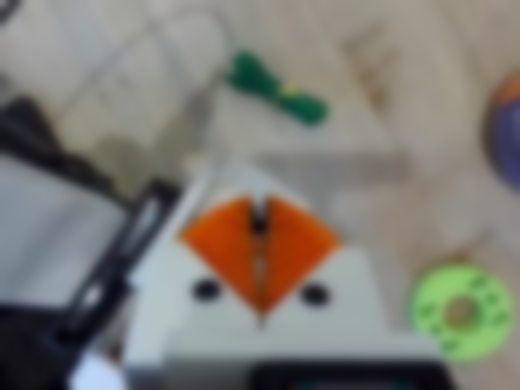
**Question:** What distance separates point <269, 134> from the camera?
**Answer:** 38.4 cm

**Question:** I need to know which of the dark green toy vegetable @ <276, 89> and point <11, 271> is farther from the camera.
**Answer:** The dark green toy vegetable @ <276, 89>

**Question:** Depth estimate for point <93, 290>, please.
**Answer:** 20.1 cm

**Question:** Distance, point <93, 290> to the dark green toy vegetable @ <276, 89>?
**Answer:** 23.6 cm

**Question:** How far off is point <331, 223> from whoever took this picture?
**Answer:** 38.9 cm

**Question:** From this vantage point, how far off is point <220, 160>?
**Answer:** 38.8 cm

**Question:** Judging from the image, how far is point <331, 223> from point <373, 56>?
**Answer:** 16.3 cm

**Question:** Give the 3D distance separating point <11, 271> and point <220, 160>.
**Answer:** 24.4 cm

